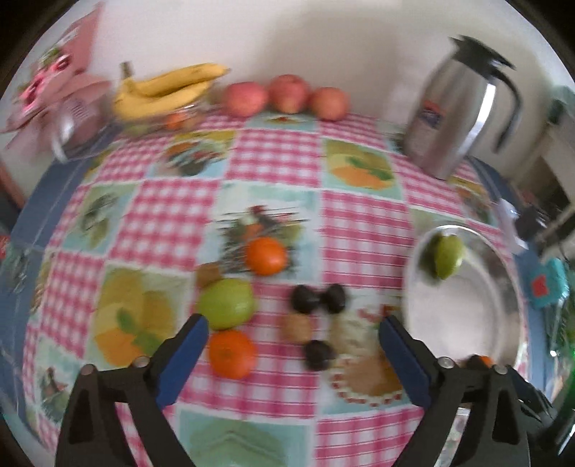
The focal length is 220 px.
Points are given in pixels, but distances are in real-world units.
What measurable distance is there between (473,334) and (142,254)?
400 millimetres

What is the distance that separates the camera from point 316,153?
0.292 metres

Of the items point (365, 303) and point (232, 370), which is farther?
point (365, 303)

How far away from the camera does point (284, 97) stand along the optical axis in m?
0.315

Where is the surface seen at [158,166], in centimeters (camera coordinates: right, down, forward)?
(-19.3, -12.5, 26.0)

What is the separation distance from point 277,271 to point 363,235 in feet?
0.357

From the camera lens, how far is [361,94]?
1.141ft

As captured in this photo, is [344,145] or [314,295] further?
[344,145]

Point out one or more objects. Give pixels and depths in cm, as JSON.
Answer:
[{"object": "brown fruit", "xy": [295, 328], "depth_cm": 16.6}, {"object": "green fruit", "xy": [225, 304], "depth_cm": 15.8}, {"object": "plate", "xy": [478, 298], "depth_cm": 21.4}]

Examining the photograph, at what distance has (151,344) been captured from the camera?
162mm

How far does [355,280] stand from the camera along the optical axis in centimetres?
21.2

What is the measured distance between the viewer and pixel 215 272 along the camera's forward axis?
18.1 cm

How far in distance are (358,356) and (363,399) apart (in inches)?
1.67

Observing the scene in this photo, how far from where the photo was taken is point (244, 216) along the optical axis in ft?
0.772

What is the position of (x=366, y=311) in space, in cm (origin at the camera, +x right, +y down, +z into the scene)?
(7.2, 5.7, 19.8)

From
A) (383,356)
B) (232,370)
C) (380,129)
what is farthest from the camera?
(380,129)

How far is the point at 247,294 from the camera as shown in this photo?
6.53 inches

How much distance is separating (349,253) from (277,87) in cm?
31.3
